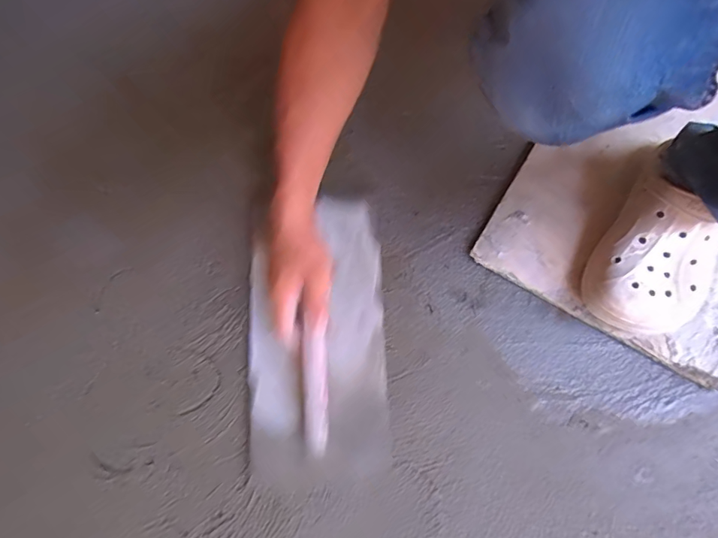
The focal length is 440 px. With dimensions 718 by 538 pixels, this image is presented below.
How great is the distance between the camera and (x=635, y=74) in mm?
267

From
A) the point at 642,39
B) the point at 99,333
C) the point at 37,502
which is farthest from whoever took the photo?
the point at 99,333

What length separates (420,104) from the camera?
23.61 inches

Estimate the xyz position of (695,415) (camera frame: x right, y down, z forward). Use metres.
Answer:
(0.363, 0.158, 0.472)

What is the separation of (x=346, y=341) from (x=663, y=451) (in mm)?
355

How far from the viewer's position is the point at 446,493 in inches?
17.84

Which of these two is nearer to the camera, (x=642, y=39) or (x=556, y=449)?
(x=642, y=39)

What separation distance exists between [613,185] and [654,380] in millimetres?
243

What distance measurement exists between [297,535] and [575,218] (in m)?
0.492

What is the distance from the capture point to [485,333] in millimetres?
512

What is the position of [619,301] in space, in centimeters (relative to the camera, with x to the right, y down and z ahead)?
(27.1, 3.4, 45.6)

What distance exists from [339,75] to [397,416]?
0.356 m

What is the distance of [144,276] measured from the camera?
1.799 feet

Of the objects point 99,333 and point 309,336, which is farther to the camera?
point 99,333

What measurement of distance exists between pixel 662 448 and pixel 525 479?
0.152 m

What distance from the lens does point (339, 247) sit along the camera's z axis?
21.03 inches

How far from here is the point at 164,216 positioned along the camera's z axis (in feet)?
1.894

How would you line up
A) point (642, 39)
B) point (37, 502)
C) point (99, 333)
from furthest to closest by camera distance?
point (99, 333)
point (37, 502)
point (642, 39)

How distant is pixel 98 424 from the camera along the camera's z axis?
489 mm

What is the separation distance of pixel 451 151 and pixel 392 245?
168 millimetres

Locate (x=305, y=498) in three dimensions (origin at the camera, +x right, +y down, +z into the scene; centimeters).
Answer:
(-5.6, 24.0, 45.7)

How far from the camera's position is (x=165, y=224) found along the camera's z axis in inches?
22.63

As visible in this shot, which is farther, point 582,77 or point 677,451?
point 677,451
